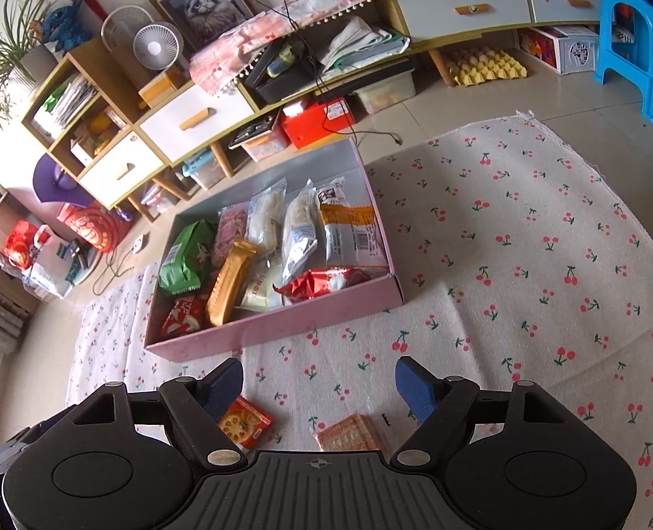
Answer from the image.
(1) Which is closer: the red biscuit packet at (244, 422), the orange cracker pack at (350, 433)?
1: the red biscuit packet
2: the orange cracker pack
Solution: 2: the orange cracker pack
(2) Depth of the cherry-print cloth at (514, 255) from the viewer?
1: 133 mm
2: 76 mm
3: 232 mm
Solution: 3: 232 mm
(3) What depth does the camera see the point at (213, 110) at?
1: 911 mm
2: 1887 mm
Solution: 1: 911 mm
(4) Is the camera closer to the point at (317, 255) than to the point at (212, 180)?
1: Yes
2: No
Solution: 1: Yes
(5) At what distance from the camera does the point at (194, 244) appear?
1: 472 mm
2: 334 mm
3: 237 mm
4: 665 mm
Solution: 2: 334 mm
